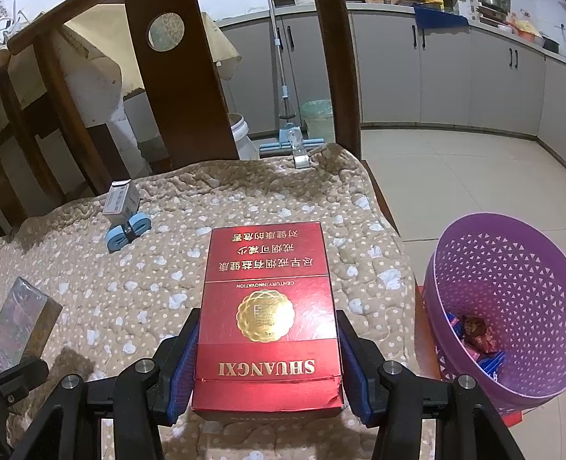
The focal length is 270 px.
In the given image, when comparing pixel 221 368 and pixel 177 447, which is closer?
pixel 221 368

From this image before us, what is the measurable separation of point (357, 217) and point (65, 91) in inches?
15.87

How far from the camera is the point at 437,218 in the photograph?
83.1 centimetres

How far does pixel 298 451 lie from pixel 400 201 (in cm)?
96.0

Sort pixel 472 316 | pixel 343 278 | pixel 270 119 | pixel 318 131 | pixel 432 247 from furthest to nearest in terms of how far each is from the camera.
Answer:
pixel 270 119, pixel 318 131, pixel 432 247, pixel 472 316, pixel 343 278

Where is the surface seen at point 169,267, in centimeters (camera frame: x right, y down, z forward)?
(-10.7, 3.5, 23.2)

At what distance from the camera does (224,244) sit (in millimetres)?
123

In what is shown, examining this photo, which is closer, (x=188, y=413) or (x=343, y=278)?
(x=188, y=413)

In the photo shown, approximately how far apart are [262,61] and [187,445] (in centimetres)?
148.7

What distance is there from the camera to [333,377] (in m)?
0.08

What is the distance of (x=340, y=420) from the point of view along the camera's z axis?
11.5 centimetres

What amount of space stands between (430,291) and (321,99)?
1.40 m

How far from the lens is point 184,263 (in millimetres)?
233

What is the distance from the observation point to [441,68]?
1.11m

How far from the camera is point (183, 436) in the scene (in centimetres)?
11.5

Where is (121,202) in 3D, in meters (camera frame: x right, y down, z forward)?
(-0.205, -0.038, 0.292)

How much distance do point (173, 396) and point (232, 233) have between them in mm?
81

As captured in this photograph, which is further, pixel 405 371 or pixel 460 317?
pixel 460 317

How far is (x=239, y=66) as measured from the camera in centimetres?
121.8

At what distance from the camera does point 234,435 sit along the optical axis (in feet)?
0.38

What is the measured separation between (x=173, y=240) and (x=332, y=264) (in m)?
0.17

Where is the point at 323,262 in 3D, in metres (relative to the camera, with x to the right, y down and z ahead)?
(0.018, 0.014, 0.114)

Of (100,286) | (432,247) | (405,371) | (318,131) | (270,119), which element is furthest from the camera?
(270,119)
